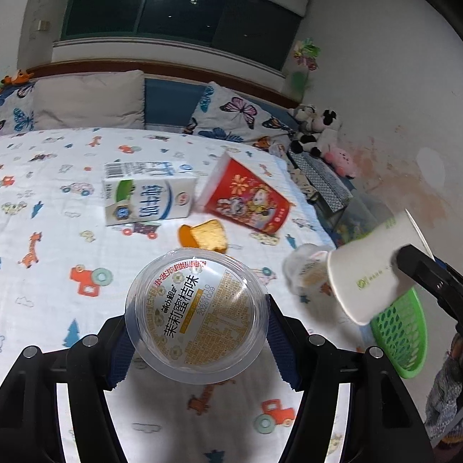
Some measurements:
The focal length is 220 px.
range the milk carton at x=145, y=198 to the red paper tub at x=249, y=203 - 0.12m
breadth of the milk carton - 0.07m
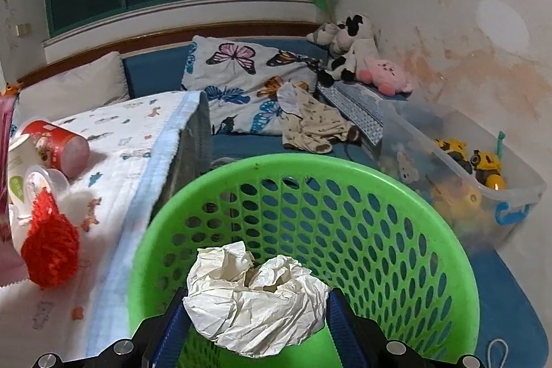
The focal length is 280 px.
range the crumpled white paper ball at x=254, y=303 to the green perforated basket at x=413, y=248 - 0.21m
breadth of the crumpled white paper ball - 0.06m
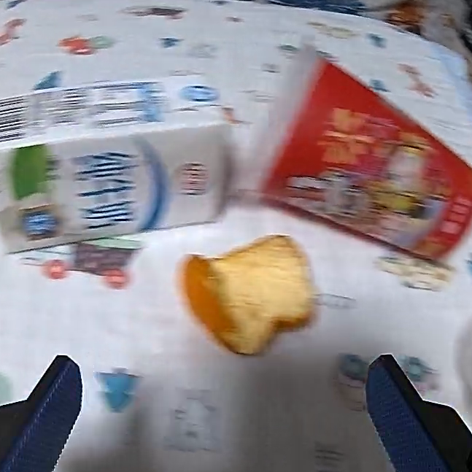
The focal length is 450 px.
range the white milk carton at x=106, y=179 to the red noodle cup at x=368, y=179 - 0.11m
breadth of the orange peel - 0.05m
